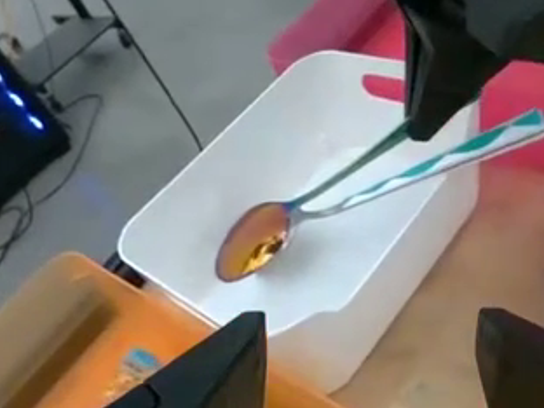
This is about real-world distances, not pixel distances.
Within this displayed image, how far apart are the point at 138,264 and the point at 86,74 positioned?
107.63 inches

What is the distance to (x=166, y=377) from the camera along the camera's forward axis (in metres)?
0.077

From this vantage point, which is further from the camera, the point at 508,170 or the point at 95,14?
the point at 95,14

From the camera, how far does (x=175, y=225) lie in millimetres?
349

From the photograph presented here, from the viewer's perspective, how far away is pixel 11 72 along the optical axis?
88.30 inches

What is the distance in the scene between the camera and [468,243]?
33.4 cm

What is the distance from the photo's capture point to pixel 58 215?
2098 millimetres

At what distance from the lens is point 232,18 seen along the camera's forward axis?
8.752 feet

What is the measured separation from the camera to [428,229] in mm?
301

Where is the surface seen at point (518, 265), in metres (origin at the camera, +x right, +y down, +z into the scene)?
(0.141, 0.035, 0.310)

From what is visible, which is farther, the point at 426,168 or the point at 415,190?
the point at 415,190

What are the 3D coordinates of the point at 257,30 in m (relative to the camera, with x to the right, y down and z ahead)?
(-0.059, -0.752, 2.501)

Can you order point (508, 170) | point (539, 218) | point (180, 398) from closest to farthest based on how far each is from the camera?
point (180, 398), point (539, 218), point (508, 170)

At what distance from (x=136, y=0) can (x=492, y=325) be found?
3442 millimetres

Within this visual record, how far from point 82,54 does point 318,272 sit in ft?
9.643

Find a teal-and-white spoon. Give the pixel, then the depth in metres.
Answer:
[464, 157], 0.287 metres

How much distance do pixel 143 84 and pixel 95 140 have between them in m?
0.359

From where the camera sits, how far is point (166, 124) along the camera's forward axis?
2.252 metres
